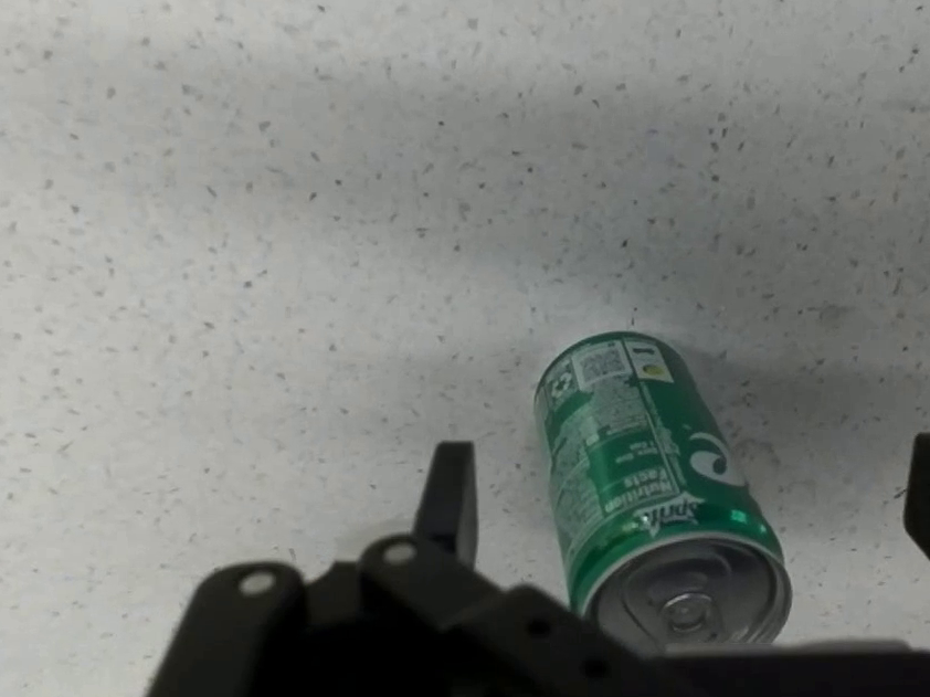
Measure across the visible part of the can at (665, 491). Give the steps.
Physical size ≈ 5.3 cm
Edges: (552, 513), (742, 477)
Apparent size = √((742 − 552)² + (513 − 477)²) = 193 px
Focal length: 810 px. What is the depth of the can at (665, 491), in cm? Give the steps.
Distance from the camera = focal length × physical size ÷ apparent size = 810 × 5.3 ÷ 193 = 22.2 cm
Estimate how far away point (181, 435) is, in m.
0.278
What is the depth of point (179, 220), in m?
0.240
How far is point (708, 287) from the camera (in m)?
0.272
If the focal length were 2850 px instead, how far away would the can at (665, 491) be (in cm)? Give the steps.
Distance from the camera = focal length × physical size ÷ apparent size = 2850 × 5.3 ÷ 193 = 78.3 cm
